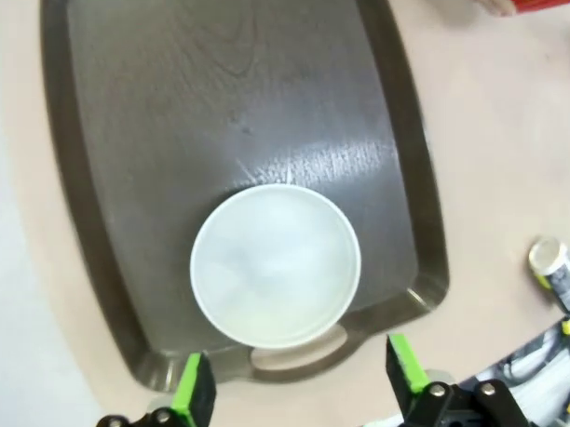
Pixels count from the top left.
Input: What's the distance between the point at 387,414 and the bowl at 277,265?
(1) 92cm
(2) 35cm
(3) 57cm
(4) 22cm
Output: (4) 22cm
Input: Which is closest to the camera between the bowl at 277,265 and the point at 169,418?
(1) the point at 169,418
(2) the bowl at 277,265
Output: (1) the point at 169,418
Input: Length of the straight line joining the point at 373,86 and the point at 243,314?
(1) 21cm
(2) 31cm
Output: (1) 21cm
